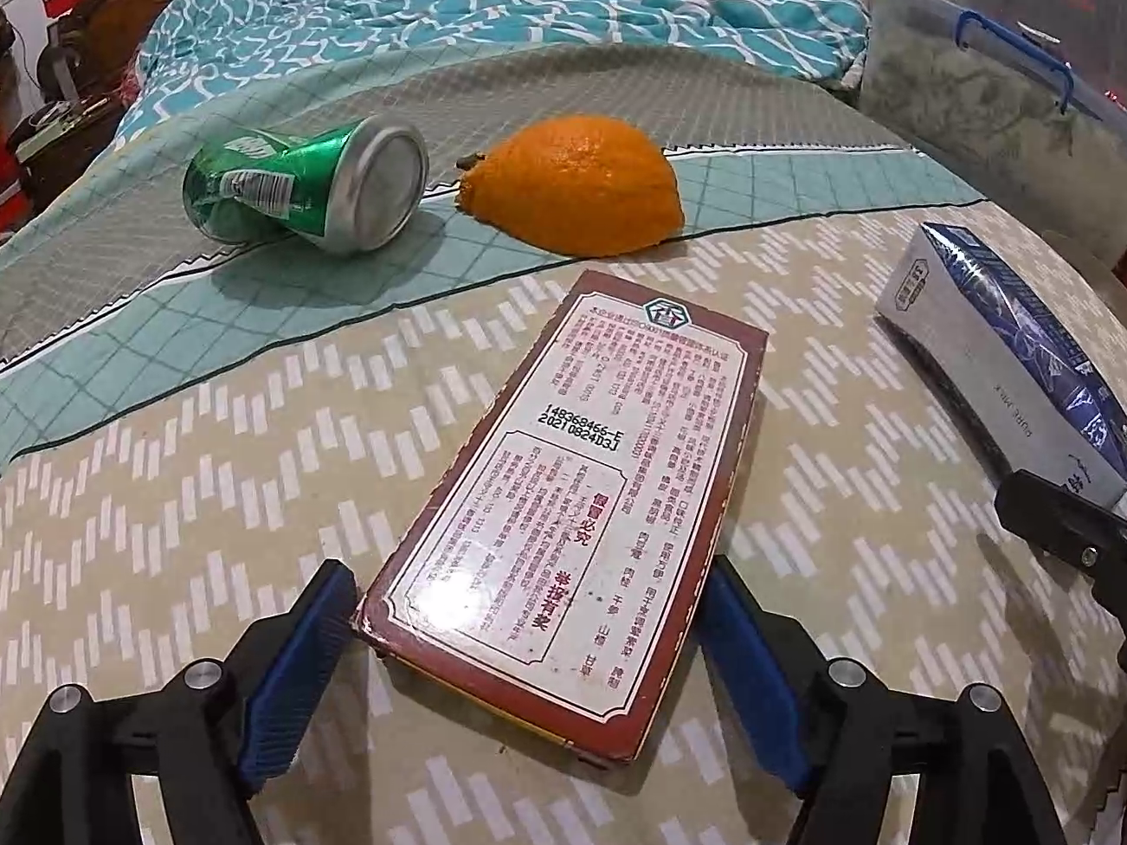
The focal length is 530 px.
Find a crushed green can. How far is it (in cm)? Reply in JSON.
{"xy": [309, 187], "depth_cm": 15.6}
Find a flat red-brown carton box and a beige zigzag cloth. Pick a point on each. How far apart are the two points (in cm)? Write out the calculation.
Flat red-brown carton box: at (586, 494), depth ~ 10.9 cm
Beige zigzag cloth: at (110, 512), depth ~ 13.0 cm
Offset across the image ~ 14.6 cm
Depth offset = 13.0 - 10.9 = 2.1 cm
Straight-line distance = sqrt(offset across the image**2 + depth offset**2) = sqrt(14.6**2 + 2.1**2) = 14.8 cm
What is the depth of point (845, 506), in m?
0.134
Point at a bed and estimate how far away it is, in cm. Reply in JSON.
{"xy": [473, 1], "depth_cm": 73.3}
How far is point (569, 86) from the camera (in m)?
0.367
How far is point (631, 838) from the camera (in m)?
0.087
